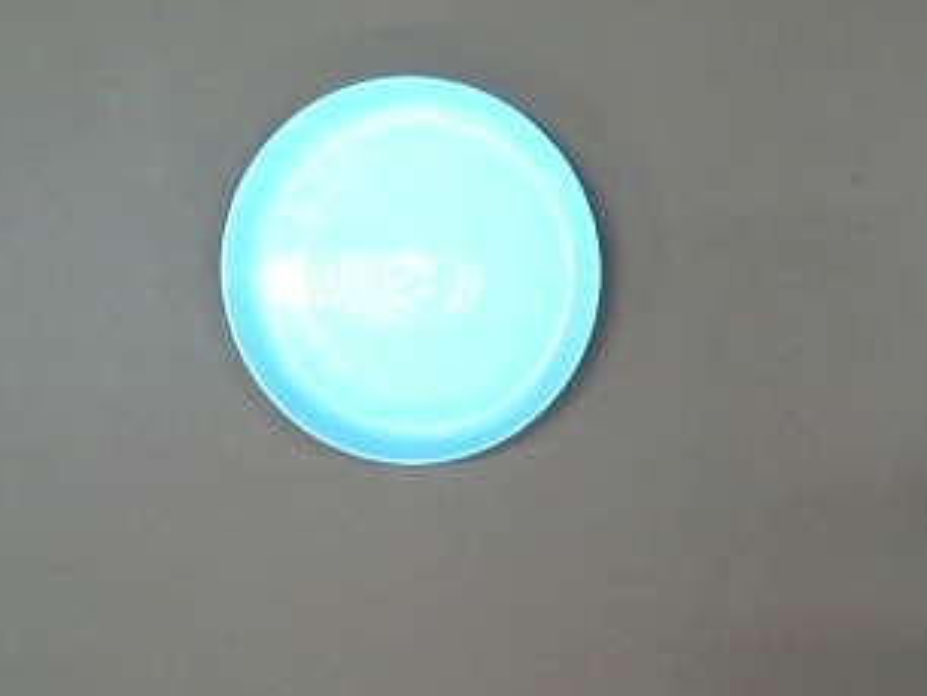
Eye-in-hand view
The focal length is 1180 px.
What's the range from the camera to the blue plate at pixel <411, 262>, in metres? 0.587
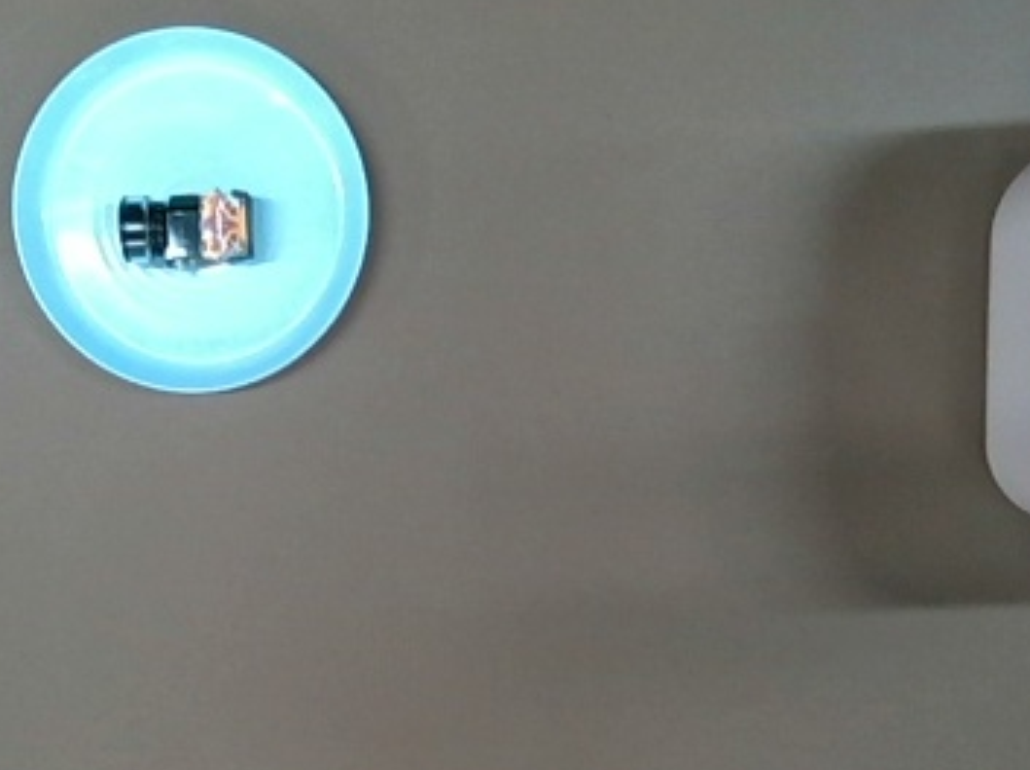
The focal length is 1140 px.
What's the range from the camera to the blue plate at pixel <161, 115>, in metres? 0.592
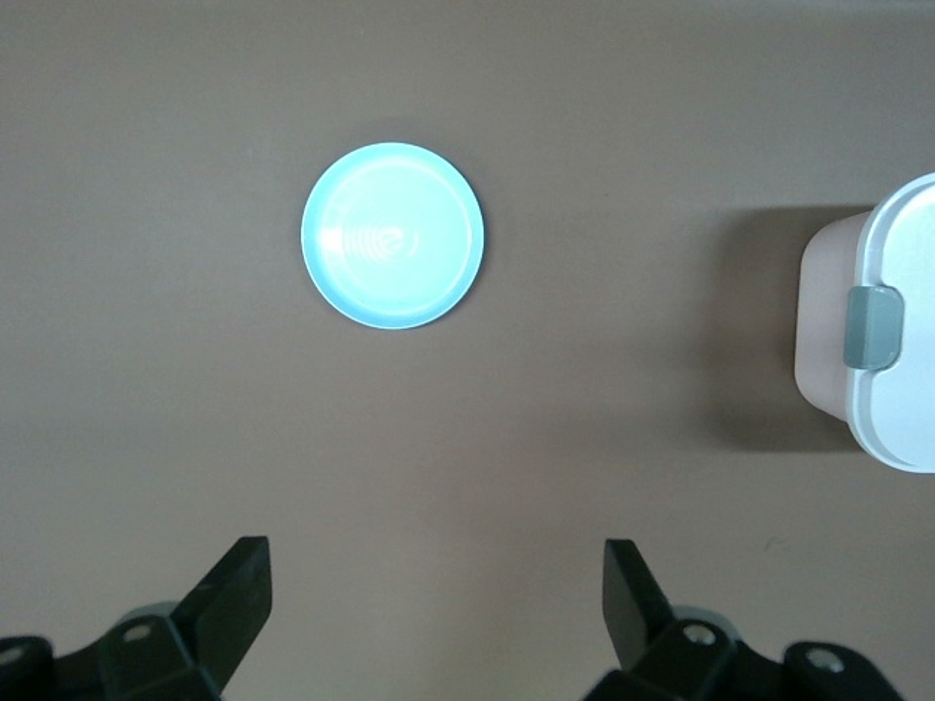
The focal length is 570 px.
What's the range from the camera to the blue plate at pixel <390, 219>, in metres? 0.585
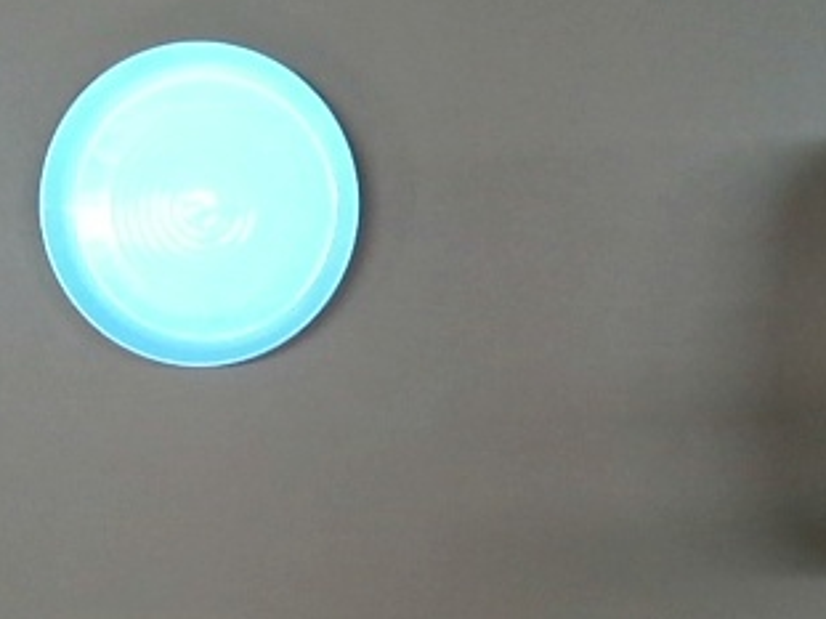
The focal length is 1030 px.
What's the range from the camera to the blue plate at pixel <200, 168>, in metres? 0.606
